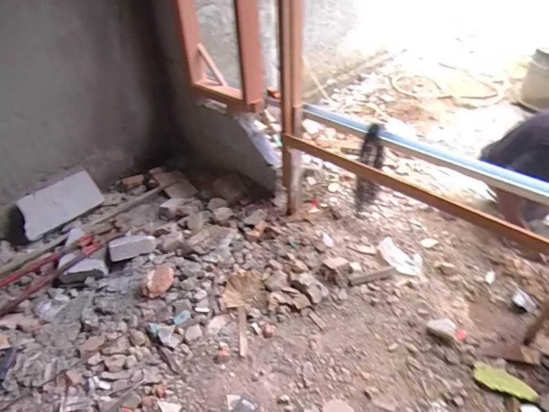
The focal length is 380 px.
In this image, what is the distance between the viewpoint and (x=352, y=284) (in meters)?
1.60

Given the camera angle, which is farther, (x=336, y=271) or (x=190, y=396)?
(x=336, y=271)

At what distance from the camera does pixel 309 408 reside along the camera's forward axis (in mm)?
1259

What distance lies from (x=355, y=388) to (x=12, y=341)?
1.32m

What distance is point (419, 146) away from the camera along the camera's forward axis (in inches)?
59.22

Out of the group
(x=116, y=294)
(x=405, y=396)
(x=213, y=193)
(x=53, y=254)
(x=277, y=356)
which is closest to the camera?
(x=405, y=396)

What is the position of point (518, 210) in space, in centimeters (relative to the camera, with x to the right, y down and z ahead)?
(110.5, 2.1, 174.4)

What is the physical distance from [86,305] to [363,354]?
111.6 centimetres

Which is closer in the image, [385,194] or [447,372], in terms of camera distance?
[447,372]

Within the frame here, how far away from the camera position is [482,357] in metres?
1.33

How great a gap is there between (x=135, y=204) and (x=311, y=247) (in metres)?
0.97

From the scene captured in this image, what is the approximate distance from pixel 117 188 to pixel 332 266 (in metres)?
1.31

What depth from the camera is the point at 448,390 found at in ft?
4.15

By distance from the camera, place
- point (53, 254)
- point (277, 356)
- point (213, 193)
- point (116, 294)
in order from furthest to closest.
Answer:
1. point (213, 193)
2. point (53, 254)
3. point (116, 294)
4. point (277, 356)

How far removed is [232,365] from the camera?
1381 millimetres

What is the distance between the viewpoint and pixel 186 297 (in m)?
1.57

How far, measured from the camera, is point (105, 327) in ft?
4.91

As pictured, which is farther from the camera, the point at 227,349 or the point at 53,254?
the point at 53,254

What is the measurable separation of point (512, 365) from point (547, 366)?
116 millimetres

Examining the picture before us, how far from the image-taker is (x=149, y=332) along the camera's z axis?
1465mm

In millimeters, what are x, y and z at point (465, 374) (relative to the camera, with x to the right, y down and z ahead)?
(644, 570, 1298)

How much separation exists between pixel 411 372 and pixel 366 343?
0.17m

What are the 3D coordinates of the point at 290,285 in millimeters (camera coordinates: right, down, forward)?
(68, 328, 1581)
